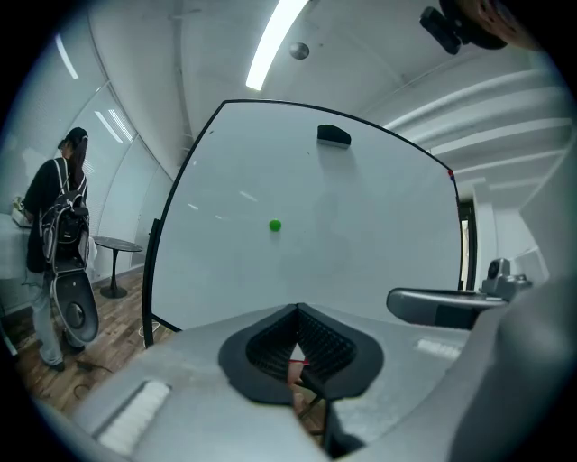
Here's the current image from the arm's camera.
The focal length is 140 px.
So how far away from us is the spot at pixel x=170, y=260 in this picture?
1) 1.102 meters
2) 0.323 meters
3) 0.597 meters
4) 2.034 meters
2)

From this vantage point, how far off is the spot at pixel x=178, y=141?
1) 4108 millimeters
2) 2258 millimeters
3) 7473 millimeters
2)

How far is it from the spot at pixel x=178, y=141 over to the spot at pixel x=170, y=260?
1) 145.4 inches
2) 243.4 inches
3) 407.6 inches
1)

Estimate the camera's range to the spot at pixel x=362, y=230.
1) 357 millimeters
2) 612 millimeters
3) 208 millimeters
1)

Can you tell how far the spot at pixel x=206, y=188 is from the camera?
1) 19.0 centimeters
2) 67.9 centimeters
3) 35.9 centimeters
3)

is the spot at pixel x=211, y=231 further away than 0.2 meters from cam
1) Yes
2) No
1)

